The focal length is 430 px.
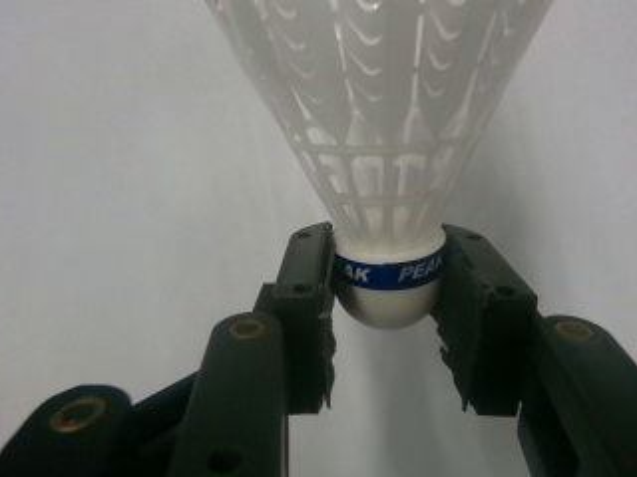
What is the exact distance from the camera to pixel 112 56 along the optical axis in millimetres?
182

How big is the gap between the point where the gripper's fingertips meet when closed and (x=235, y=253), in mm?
77

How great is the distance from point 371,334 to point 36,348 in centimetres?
12.9

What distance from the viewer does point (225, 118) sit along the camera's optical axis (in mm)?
178

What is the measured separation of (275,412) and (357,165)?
0.125ft

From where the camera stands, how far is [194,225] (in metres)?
0.174

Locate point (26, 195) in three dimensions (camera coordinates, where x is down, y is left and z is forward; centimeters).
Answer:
(-1.7, 11.6, 17.8)

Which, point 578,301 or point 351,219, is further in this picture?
point 578,301

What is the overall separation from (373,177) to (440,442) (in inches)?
5.25

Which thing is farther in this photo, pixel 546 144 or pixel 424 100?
pixel 546 144

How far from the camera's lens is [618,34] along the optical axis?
0.580ft

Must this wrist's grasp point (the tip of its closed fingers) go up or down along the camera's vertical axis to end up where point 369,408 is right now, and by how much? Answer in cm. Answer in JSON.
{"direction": "down", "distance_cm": 5.9}

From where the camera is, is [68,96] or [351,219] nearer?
[351,219]

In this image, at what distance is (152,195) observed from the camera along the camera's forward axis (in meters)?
0.175

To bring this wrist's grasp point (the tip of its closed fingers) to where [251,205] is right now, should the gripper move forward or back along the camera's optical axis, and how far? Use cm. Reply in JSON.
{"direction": "forward", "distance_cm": 6.2}

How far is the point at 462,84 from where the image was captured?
0.196 ft

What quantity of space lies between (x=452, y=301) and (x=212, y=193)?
11.9cm

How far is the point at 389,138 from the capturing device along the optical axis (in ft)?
0.209

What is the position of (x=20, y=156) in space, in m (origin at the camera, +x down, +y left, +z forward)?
(-0.033, 0.119, 0.179)

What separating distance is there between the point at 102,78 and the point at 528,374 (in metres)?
0.188

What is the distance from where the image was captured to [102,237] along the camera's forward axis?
0.573 feet

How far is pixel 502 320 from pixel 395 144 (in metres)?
0.034

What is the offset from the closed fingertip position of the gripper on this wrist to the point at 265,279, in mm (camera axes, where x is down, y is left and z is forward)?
(10, 35, 59)

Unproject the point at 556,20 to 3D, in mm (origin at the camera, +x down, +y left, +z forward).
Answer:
(-93, -102, 178)

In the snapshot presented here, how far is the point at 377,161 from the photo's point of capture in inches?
2.65
